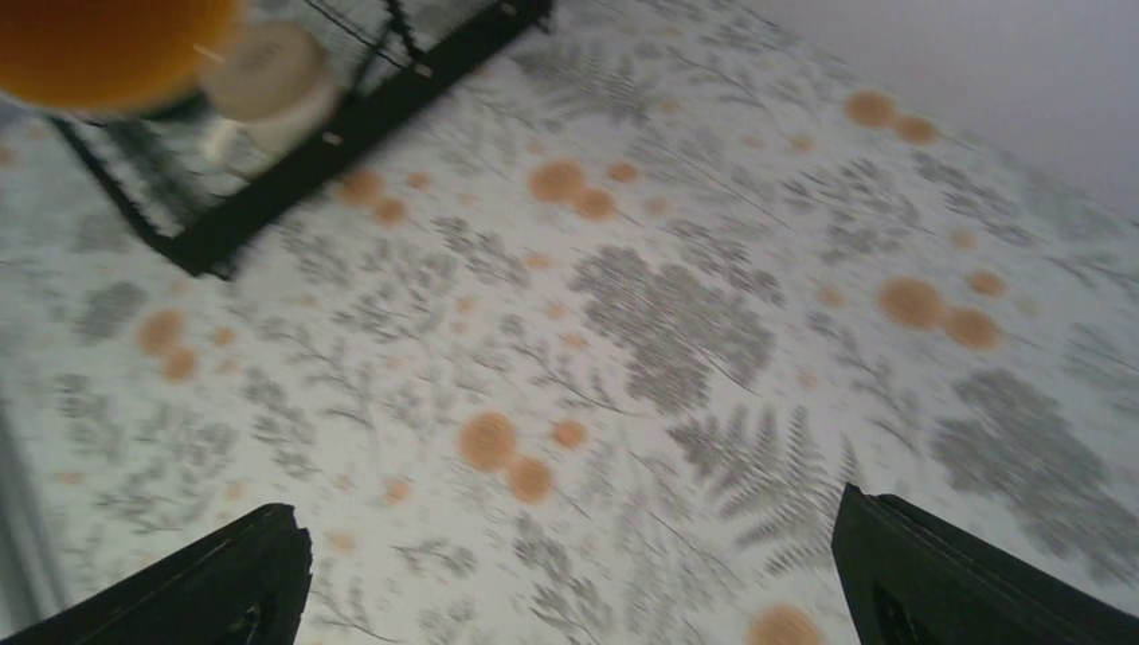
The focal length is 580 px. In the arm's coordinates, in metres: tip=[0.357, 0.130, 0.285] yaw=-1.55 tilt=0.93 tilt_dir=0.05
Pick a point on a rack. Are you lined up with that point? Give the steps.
Rack: pixel (227, 207)
Where the gripper would land if lowered vertically: (613, 601)
Error right in the image ≈ -0.284 m
Error up in the image ≈ 0.268 m
Image right, in the arm's axes = (cos(yaw), sin(yaw)) = (cos(-1.55), sin(-1.55)) = (0.021, -1.000)
Image up, in the arm's axes = (-sin(yaw), cos(yaw)) = (1.000, 0.021)
Move = error right · image right + error up · image up = -0.284 · (0.021, -1.000) + 0.268 · (1.000, 0.021) = (0.262, 0.290) m
New position = tip + move = (0.357, 0.130) + (0.262, 0.290) = (0.619, 0.420) m
Length of the move = √(0.262² + 0.290²) = 0.391 m
Lined up (within 0.02 m)? 0.391 ≥ 0.02, so no
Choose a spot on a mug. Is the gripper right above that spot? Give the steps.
Mug: pixel (270, 86)
Where the gripper would land if lowered vertically: (613, 601)
Error right in the image ≈ -0.234 m
Error up in the image ≈ 0.329 m
Image right, in the arm's axes = (cos(yaw), sin(yaw)) = (cos(-1.55), sin(-1.55)) = (0.021, -1.000)
Image up, in the arm's axes = (-sin(yaw), cos(yaw)) = (1.000, 0.021)
Move = error right · image right + error up · image up = -0.234 · (0.021, -1.000) + 0.329 · (1.000, 0.021) = (0.324, 0.241) m
New position = tip + move = (0.357, 0.130) + (0.324, 0.241) = (0.681, 0.371) m
Length of the move = √(0.324² + 0.241²) = 0.404 m
Lined up (within 0.02 m)? 0.404 ≥ 0.02, so no
